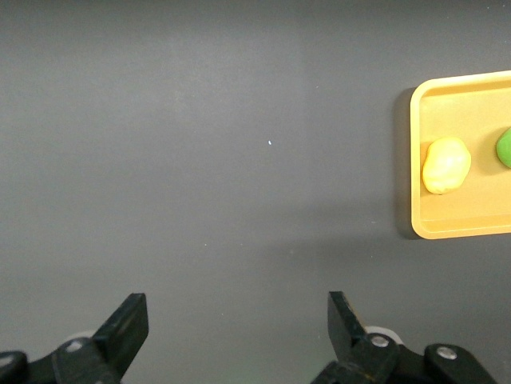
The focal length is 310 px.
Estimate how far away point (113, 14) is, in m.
0.505
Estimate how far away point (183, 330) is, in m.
0.615
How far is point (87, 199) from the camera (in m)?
0.568
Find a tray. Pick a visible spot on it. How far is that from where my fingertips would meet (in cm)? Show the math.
Where the fingertips would meet: at (238, 312), depth ~ 16.4 cm
Tray: at (467, 108), depth ~ 51.1 cm
Forward = object depth - fingertip depth = 51.1 - 16.4 = 34.7 cm
Right of the fingertips ~ 36.0 cm
Down from the fingertips ~ -20.7 cm
Total distance = sqrt(forward**2 + right**2 + down**2) = sqrt(34.7**2 + 36.0**2 + (-20.7)**2) = 54.1 cm
